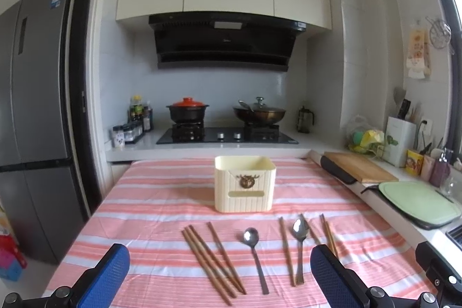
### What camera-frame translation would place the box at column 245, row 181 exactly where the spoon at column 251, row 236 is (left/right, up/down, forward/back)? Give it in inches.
Right: 0.2 inches / down: 4.9 inches / back: 3.0 inches.

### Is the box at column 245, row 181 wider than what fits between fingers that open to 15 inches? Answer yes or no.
No.

